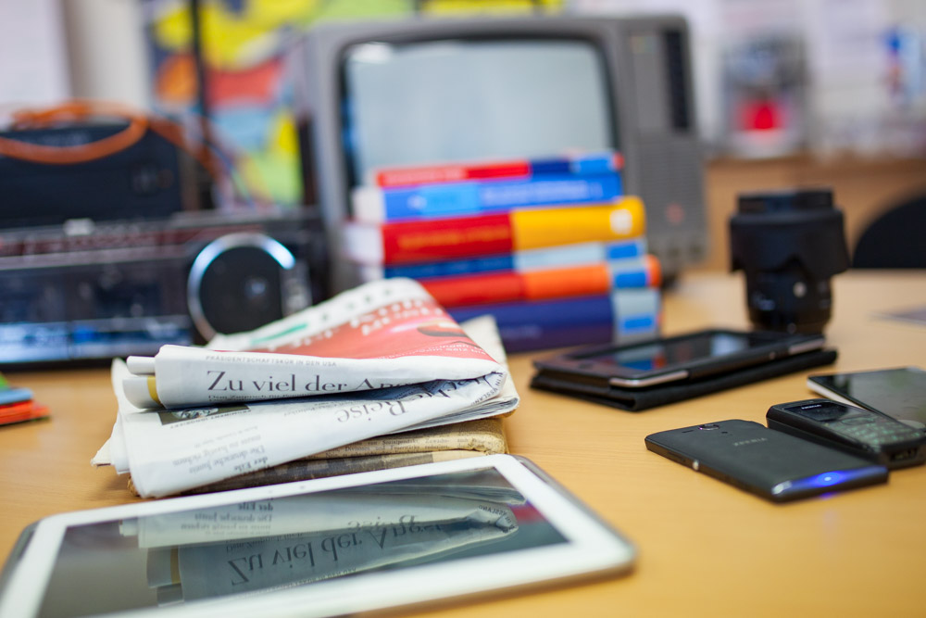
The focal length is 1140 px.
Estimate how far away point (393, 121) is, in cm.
112.4
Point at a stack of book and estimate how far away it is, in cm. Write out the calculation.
Pixel: (517, 246)
Edges: (353, 210), (658, 277)
Span in pixels = sqrt((658 - 353)^2 + (277 - 210)^2) = 312 px
True span ≈ 24.9 cm
Distance from the camera = focal length * true span / span in pixels = 1140 * 24.9 / 312 = 91.0 cm
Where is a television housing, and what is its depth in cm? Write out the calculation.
Pixel: (506, 109)
Edges: (297, 93), (694, 120)
Span in pixels = sqrt((694 - 297)^2 + (120 - 93)^2) = 398 px
True span ≈ 41.0 cm
Distance from the camera = focal length * true span / span in pixels = 1140 * 41.0 / 398 = 117.4 cm
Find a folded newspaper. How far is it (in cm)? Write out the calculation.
Pixel: (303, 386)
Edges: (92, 460), (499, 342)
Span in pixels = sqrt((499 - 92)^2 + (460 - 342)^2) = 424 px
True span ≈ 24.0 cm
Distance from the camera = focal length * true span / span in pixels = 1140 * 24.0 / 424 = 64.5 cm
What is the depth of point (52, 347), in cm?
93.6
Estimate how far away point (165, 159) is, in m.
1.077
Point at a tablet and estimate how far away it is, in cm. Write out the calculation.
Pixel: (676, 357)
Edges: (540, 371), (823, 340)
Span in pixels = sqrt((823 - 540)^2 + (371 - 340)^2) = 285 px
True span ≈ 19.4 cm
Distance from the camera = focal length * true span / span in pixels = 1140 * 19.4 / 285 = 77.6 cm
